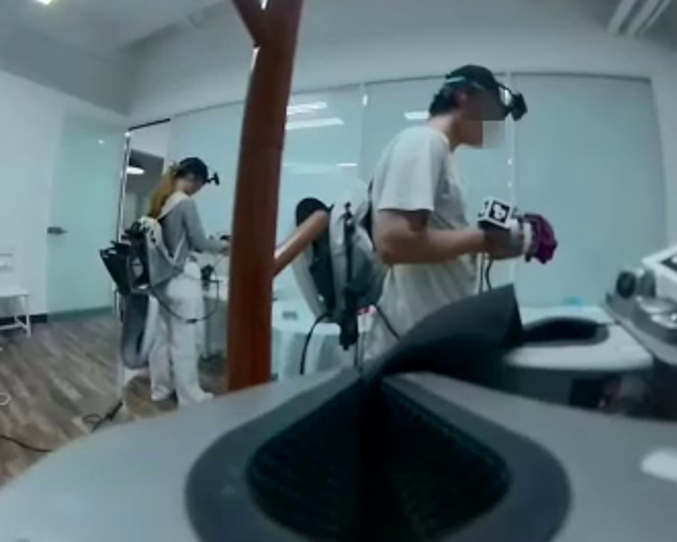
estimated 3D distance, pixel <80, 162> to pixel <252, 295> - 4.25 metres
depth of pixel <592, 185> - 1.69 metres
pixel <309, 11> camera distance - 2.30 metres
